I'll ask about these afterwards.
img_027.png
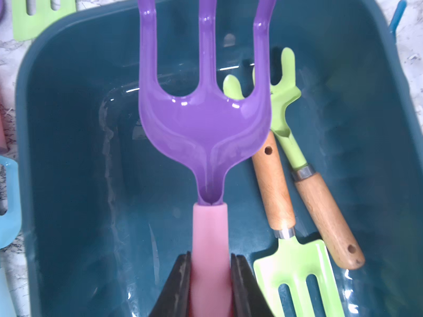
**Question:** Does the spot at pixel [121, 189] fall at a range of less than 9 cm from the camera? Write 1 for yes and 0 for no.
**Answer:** 0

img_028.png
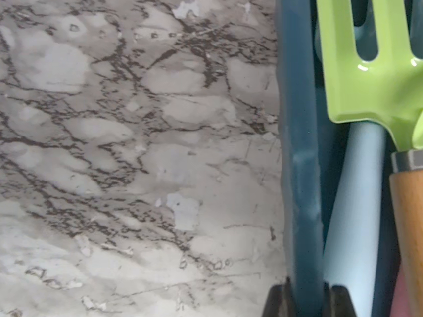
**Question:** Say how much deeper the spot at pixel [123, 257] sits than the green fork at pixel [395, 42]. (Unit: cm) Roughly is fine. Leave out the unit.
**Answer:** 5

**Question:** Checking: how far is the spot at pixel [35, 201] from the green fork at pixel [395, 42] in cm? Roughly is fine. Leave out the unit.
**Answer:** 16

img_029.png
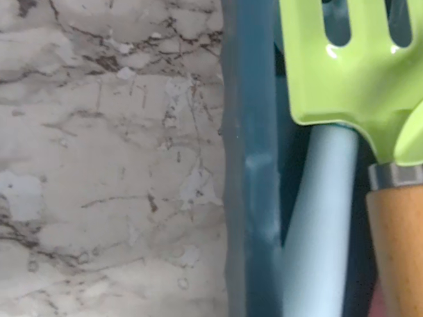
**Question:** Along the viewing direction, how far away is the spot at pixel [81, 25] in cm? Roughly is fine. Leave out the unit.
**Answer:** 15

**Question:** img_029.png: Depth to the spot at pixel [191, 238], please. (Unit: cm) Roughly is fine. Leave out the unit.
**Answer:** 16

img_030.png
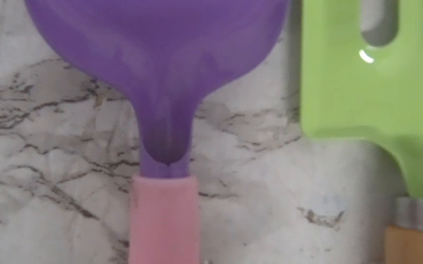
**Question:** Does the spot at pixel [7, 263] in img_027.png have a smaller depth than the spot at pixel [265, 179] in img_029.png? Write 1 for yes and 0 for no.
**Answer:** 0

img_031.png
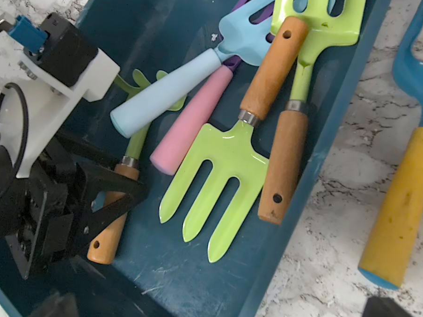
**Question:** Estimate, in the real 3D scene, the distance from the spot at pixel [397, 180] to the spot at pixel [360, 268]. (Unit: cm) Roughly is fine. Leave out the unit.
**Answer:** 6

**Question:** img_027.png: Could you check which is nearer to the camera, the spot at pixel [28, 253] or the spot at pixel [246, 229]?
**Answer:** spot at pixel [28, 253]

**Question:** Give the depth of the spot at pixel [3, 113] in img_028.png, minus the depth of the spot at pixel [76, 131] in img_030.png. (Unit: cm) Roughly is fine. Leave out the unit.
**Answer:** 7

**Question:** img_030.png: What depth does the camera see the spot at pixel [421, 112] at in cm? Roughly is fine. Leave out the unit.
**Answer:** 10

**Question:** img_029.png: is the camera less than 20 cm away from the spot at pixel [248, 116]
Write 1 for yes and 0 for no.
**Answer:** 1

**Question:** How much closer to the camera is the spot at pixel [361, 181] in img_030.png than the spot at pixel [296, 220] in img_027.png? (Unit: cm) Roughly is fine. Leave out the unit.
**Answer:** 7

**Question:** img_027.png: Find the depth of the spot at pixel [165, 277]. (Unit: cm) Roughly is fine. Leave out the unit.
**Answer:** 17

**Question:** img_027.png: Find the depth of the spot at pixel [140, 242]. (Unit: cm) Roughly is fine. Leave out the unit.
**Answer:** 17

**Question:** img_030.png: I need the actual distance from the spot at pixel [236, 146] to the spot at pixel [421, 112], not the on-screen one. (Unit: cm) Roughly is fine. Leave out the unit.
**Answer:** 5

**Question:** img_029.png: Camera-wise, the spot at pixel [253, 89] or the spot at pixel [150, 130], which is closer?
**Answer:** spot at pixel [253, 89]

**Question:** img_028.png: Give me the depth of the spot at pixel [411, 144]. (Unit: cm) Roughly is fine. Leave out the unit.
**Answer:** 12

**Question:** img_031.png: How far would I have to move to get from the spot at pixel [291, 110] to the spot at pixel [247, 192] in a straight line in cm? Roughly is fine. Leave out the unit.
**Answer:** 7

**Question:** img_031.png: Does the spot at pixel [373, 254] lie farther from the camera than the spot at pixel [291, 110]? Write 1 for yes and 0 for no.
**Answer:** 0

